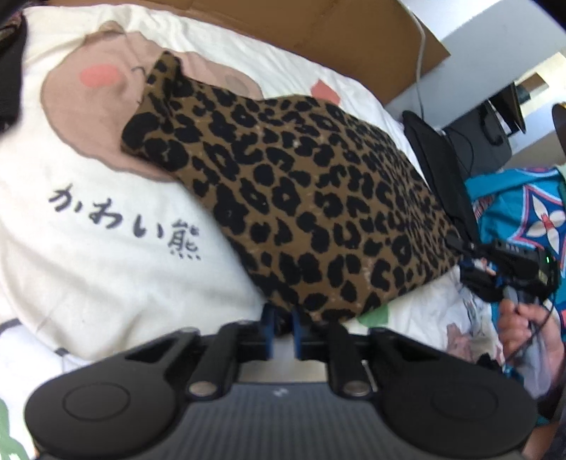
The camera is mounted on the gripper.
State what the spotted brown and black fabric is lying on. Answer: The spotted fabric is lying on a white printed cloth.
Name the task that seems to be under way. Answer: Handling or folding a garment
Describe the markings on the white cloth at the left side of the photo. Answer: It has dark, character-like brush marks along with pinkish-brown and red shapes.
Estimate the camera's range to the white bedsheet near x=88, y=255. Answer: Around 3.6 inches.
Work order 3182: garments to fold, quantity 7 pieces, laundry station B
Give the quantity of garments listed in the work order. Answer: 7 pieces
